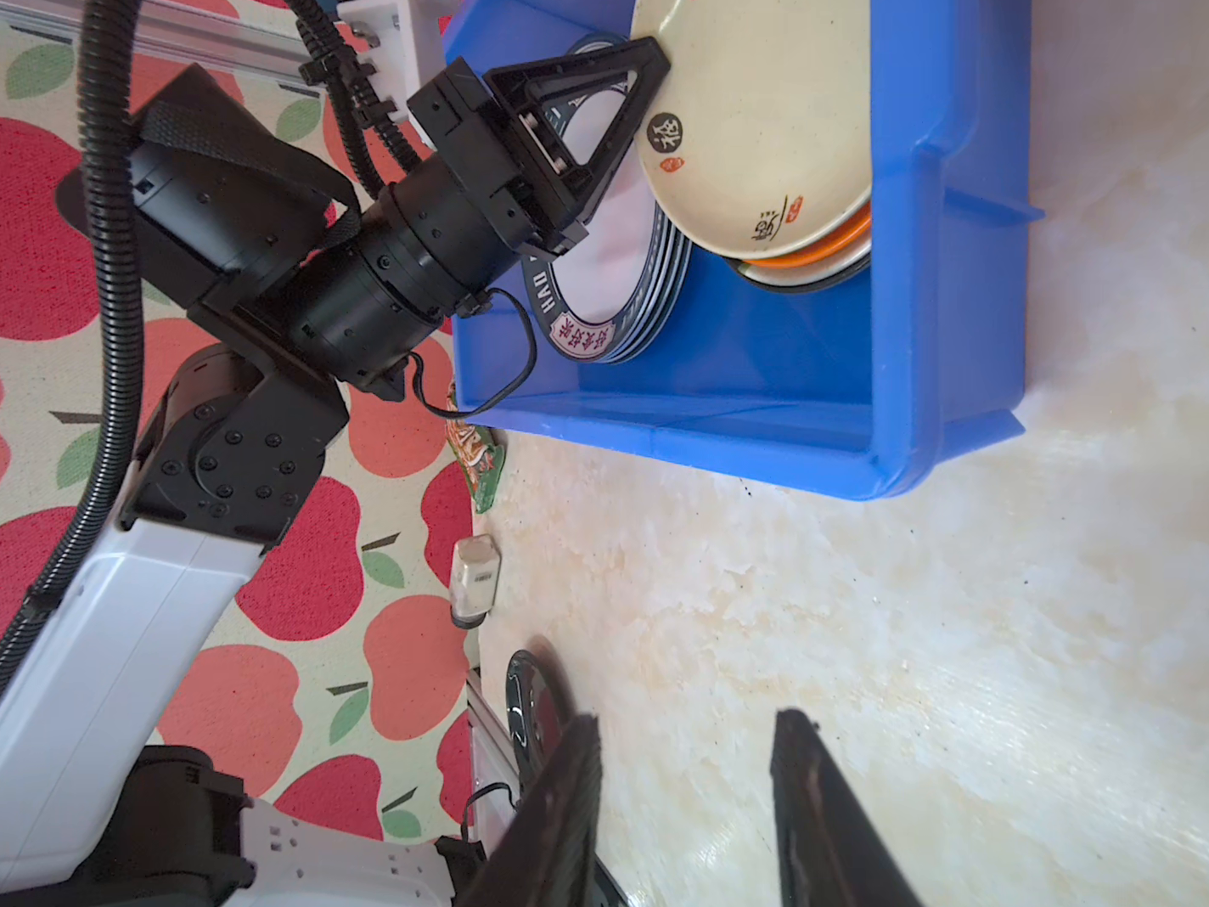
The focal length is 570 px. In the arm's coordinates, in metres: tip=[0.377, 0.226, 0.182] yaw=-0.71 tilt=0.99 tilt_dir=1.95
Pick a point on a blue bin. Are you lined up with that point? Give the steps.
Blue bin: at (773, 368)
Where the gripper would land if lowered straight down: (1069, 553)
Gap right in the picture ≈ -0.130 m
Gap up in the picture ≈ 0.061 m
Picture right, in the arm's axes = (cos(yaw), sin(yaw)) = (cos(-0.71), sin(-0.71)) = (0.758, -0.652)
Picture up, in the arm's axes = (-sin(yaw), cos(yaw)) = (0.652, 0.758)
Move = gap right × picture right + gap up × picture up = -0.130 × (0.758, -0.652) + 0.061 × (0.652, 0.758) = (-0.059, 0.131) m
Target = tip + move = (0.377, 0.226) + (-0.059, 0.131) = (0.318, 0.357) m
Length of the move = √((-0.059)² + 0.131²) = 0.144 m
Lined up (within 0.02 m)? 0.144 ≥ 0.02, so no
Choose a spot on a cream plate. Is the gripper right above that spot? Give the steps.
Cream plate: at (751, 3)
Where the gripper would land if lowered straight down: (1069, 553)
Gap right in the picture ≈ -0.105 m
Gap up in the picture ≈ 0.200 m
Picture right, in the arm's axes = (cos(yaw), sin(yaw)) = (cos(-0.71), sin(-0.71)) = (0.758, -0.652)
Picture up, in the arm's axes = (-sin(yaw), cos(yaw)) = (0.652, 0.758)
Move = gap right × picture right + gap up × picture up = -0.105 × (0.758, -0.652) + 0.200 × (0.652, 0.758) = (0.051, 0.220) m
Target = tip + move = (0.377, 0.226) + (0.051, 0.220) = (0.428, 0.446) m
Length of the move = √(0.051² + 0.220²) = 0.226 m
Lined up (within 0.02 m)? 0.226 ≥ 0.02, so no
